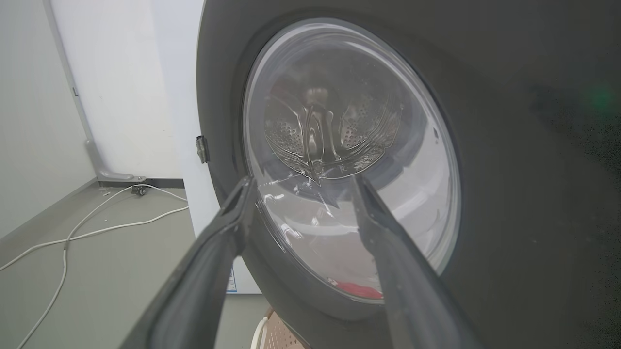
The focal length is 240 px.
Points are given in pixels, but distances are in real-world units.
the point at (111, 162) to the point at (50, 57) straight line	18.3 inches
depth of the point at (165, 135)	40.6 inches
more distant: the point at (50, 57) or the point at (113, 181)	the point at (113, 181)
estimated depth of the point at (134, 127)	39.9 inches
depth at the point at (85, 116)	38.8 inches
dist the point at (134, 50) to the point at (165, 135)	13.5 inches
